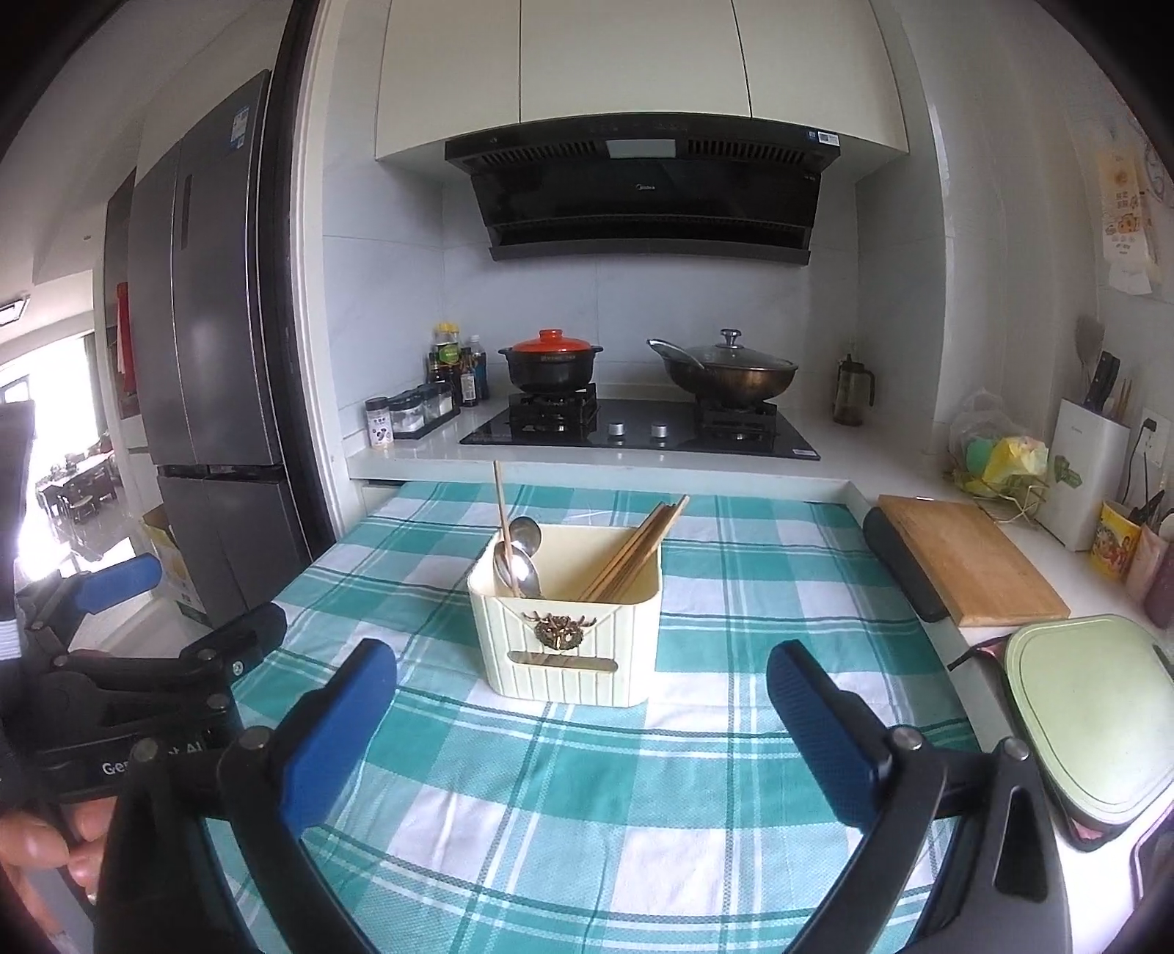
Query: Which one is closer to the lens, the cream utensil holder @ <609, 667> or the stove @ <577, 419>, in this image?
Result: The cream utensil holder.
Query: How far back from the lens is the red-lidded pot?
Result: 97.9 cm.
Query: Ignore everything else; how wide is the red-lidded pot?
Result: 20.2 cm.
Query: Compute the norm of the vector from the red-lidded pot @ <552, 362> to the stove @ <577, 419>.
Result: 14.3 cm.
